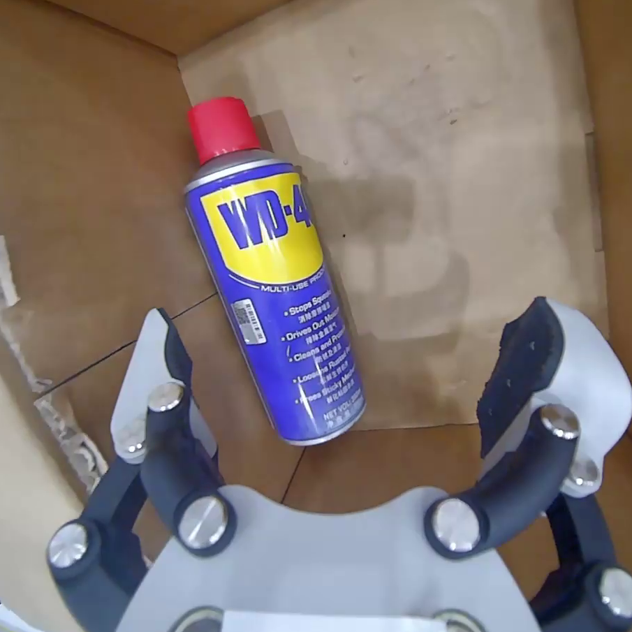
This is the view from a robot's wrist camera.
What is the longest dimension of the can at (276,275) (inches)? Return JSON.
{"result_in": 7.8}

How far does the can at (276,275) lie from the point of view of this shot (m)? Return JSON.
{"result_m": 0.169}

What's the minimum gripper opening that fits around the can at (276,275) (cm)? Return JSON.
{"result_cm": 5.9}

